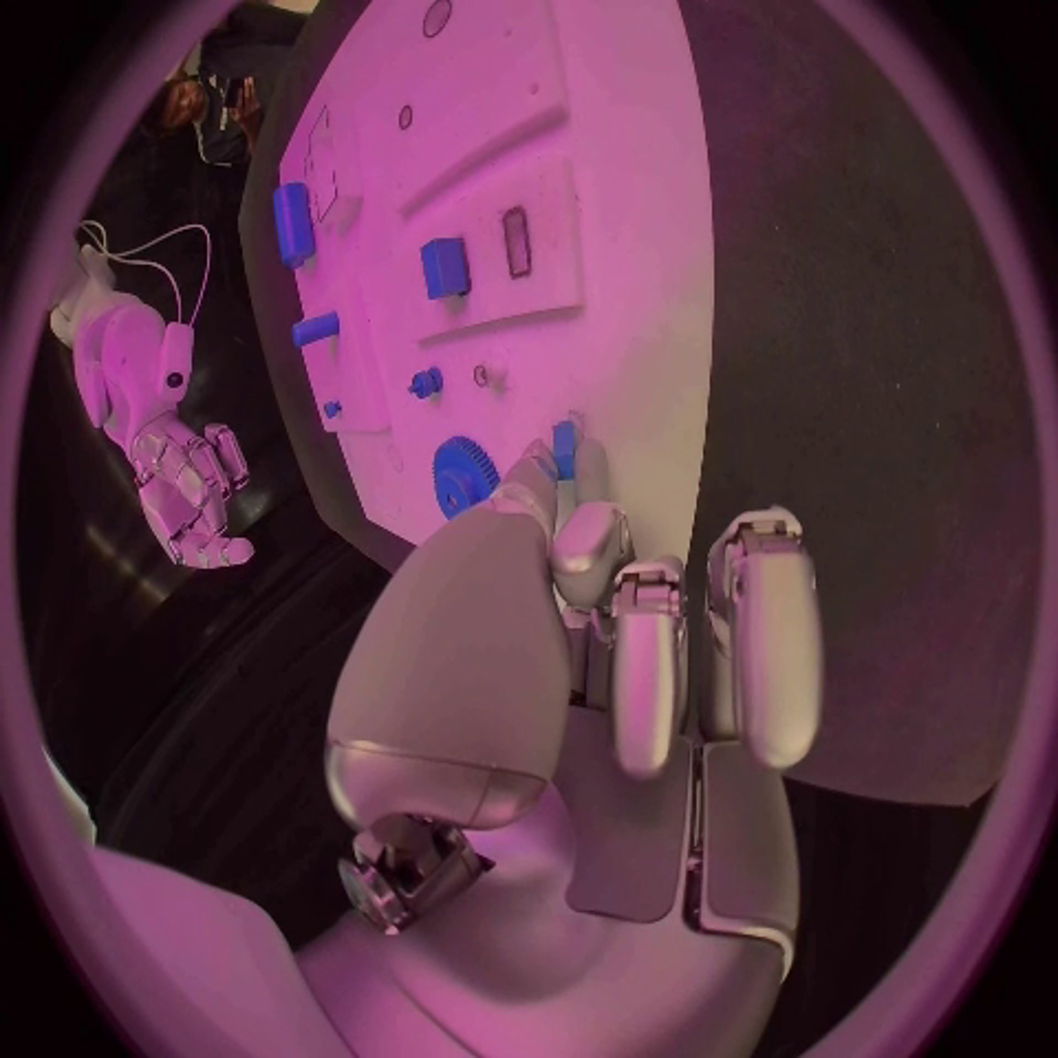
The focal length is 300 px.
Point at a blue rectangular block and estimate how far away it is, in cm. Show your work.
Position in the image: (446, 270)
Edge pixels: (440, 238), (450, 295)
Apparent size = √((450 − 440)² + (295 − 238)²) = 58 px
True size ≈ 2.4 cm
Depth = focal length × true size / apparent size = 300 × 2.4 / 58 = 12.4 cm
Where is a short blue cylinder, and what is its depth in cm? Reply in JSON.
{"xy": [325, 325], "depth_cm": 19.5}
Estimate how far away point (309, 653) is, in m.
0.623
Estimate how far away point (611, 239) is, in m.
0.099
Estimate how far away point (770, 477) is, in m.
0.107
